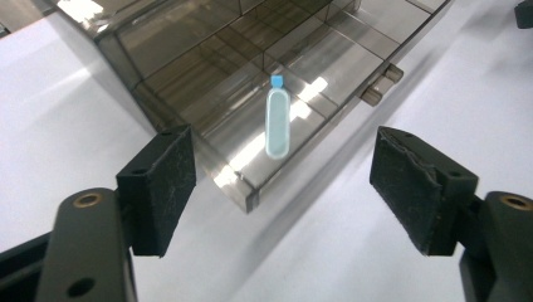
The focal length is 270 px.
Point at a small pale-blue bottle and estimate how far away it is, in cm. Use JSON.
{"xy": [277, 120], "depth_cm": 21.6}
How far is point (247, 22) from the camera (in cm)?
27.2
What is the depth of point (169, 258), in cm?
16.8
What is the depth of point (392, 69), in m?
0.172
